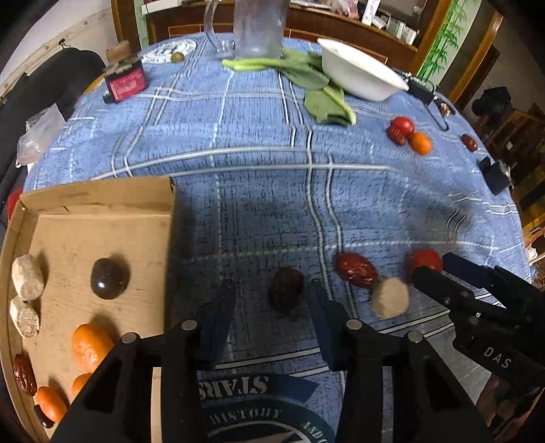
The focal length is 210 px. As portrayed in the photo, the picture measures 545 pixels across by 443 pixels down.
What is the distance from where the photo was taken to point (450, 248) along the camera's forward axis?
0.161 meters

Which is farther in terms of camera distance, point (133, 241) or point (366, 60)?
point (366, 60)

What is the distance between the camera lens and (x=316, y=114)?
20.3 cm

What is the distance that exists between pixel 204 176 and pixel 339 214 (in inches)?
4.21

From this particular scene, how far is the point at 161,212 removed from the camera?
0.137m

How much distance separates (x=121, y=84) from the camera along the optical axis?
0.552 ft

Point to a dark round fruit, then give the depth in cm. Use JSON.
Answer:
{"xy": [109, 278], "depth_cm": 9.8}

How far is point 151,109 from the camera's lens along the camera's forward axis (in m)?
0.180

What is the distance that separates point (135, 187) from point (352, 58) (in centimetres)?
35.6

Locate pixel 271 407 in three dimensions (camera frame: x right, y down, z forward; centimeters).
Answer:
(0.0, 11.2, 9.7)

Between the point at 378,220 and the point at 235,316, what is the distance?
13.3 cm

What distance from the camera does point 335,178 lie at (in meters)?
0.150

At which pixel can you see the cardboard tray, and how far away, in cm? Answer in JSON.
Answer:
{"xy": [98, 234], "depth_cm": 12.4}

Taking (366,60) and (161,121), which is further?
(366,60)

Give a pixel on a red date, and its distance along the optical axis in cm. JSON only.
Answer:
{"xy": [355, 269], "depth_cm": 12.6}

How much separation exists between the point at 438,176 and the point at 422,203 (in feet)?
0.342

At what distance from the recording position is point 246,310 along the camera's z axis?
121mm

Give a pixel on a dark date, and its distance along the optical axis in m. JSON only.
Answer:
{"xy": [285, 288], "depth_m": 0.119}

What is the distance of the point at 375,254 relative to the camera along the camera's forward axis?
0.481 feet

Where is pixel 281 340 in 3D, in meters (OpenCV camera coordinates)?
(0.006, 0.069, 0.116)

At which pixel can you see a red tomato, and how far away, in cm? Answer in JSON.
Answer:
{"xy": [424, 260], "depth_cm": 13.0}

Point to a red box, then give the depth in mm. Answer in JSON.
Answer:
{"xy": [126, 83], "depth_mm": 172}

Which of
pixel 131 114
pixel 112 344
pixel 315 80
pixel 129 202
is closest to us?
pixel 112 344
